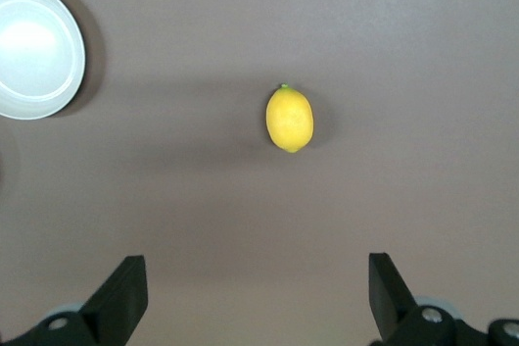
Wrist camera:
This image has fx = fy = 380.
What's the straight-line gap from fingertip to the lemon at 288,110? Give it in centimeters.
Answer: 33.4
